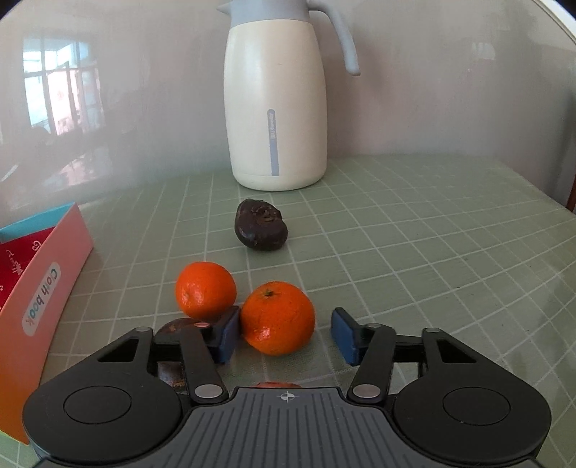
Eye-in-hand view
What distance is the spot at pixel (x=332, y=79) from the camera at, in cm? Write numbers in words. thirty-seven centimetres
Please tell me the depth of the spot at pixel (x=183, y=249) as seen from the camera. [cm] Write numbers in words. twenty-four centimetres
From this vantage point, how far off is the spot at pixel (x=386, y=147), in cm? Write numbers in words. forty-five centimetres
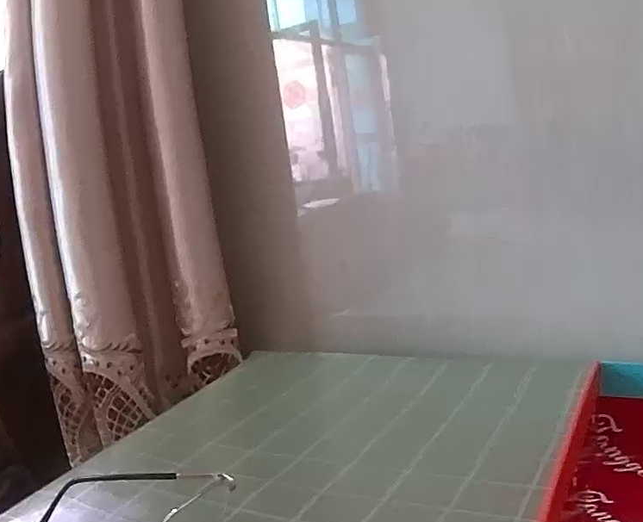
What distance is the spot at pixel (x=213, y=475) from the camera at, in cm? Write numbers in words. thirty-eight centimetres
Please tell me the depth of the spot at pixel (x=178, y=54) as seen from the camera. [cm] Write numbers in words. sixty-three centimetres
From this vantage point, how far off is the spot at pixel (x=471, y=99), in cm? Write numbers in words. fifty-five centimetres
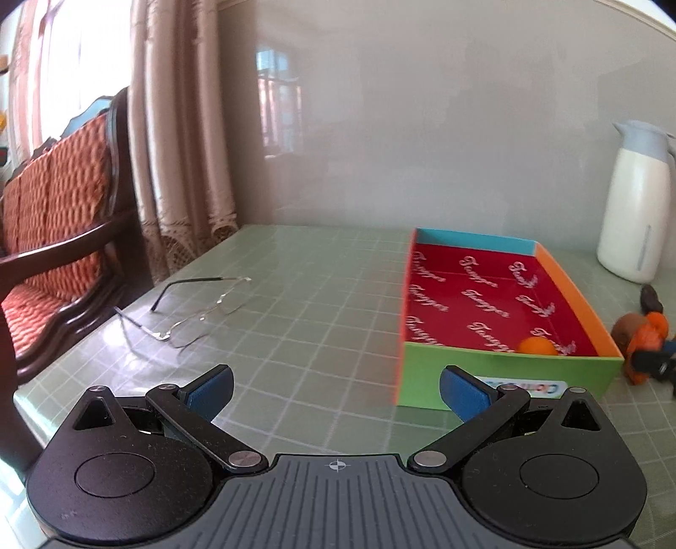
What distance is the spot at pixel (x=262, y=419) from the camera at, in cm? Write numbers in words. twenty-one centimetres
Please tell me the depth of the spot at pixel (x=388, y=195) as seen from the camera. [cm] Write numbers in words. fifty-seven centimetres
From this vantage point, how far off is the spot at pixel (x=451, y=121), in cm? Write numbers in words. forty-seven centimetres
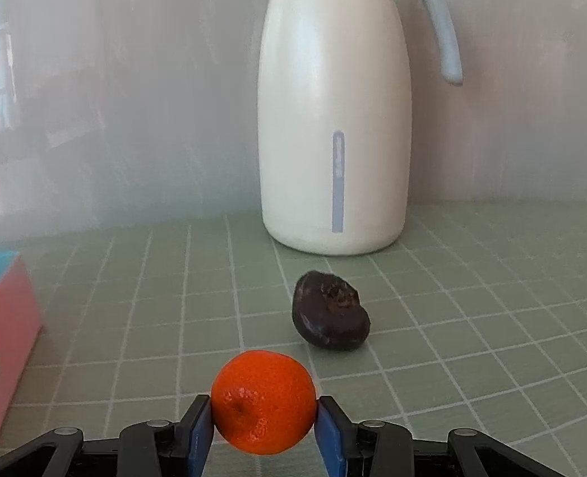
What distance is the spot at pixel (x=496, y=132) from the camera at, in cm? Write numbers in words. forty-six centimetres
Please tell me the depth of the spot at pixel (x=453, y=375) as seen from the camera. [cm] Write numbers in words. twenty-one centimetres
From this vantage point, how far off is the spot at pixel (x=562, y=417), in cm? Write numbers in words. eighteen centimetres
